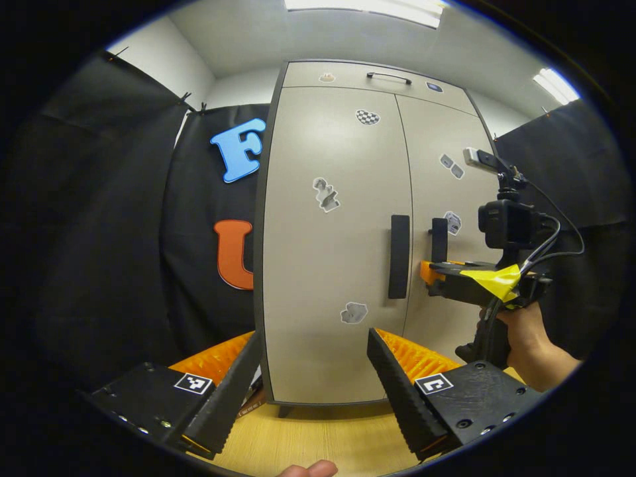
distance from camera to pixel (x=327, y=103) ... 33.0 centimetres
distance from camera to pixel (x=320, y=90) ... 33.0 centimetres
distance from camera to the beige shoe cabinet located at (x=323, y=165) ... 32.6 centimetres
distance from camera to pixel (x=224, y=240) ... 72.9 centimetres
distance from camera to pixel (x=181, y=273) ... 67.6 centimetres
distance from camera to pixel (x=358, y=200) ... 32.6 centimetres
